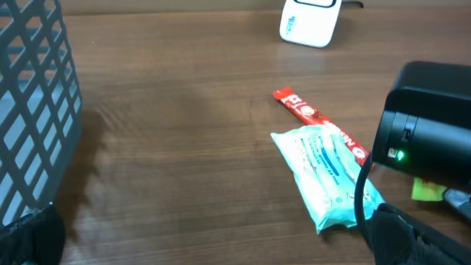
**Question:** Suppose a robot must pull the red stick pack @ (308, 115), not push it, so it lines up with the image centre. Which side of the red stick pack @ (308, 115) should the gripper hold, right or left?
**Answer:** Left.

**Question:** Which border of the frame, left or right, lies furthest from the red stick pack @ (308, 115)?
**Answer:** Left.

